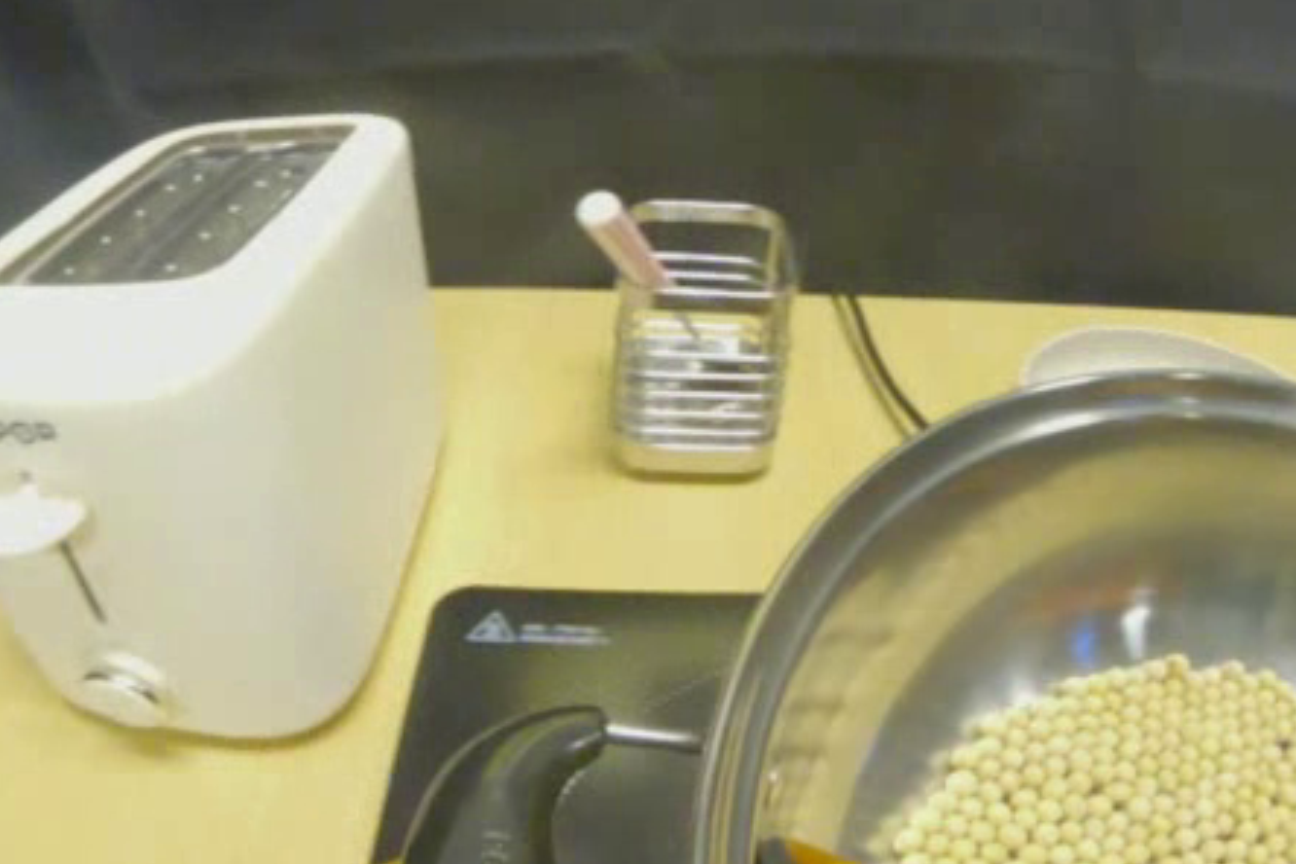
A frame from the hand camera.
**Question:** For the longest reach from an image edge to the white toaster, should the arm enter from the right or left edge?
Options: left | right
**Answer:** right

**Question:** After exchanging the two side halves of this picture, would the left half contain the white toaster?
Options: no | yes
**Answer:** no

